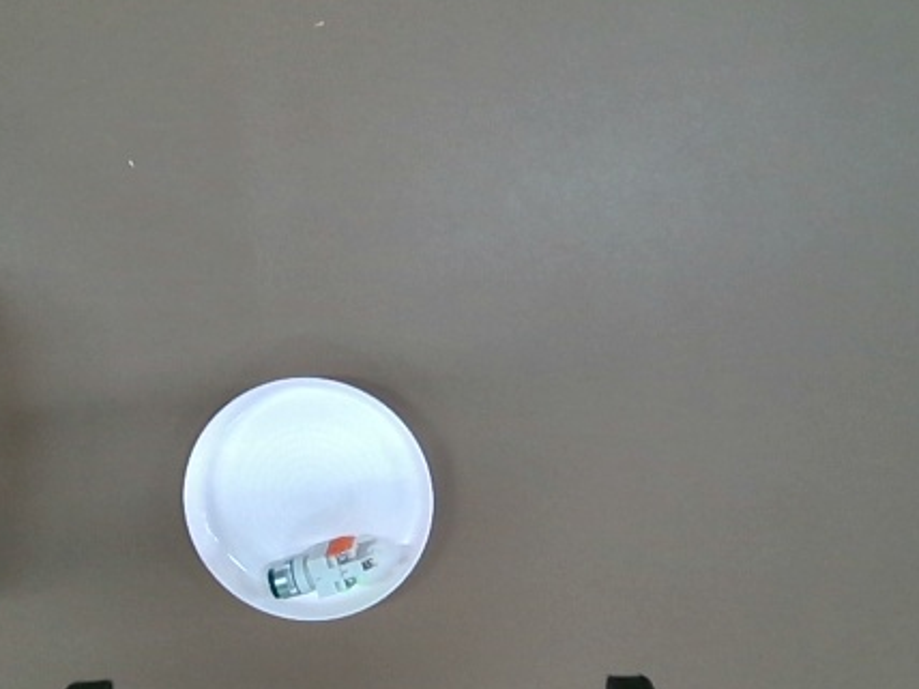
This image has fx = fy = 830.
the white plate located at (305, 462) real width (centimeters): 18.2
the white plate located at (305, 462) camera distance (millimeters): 621
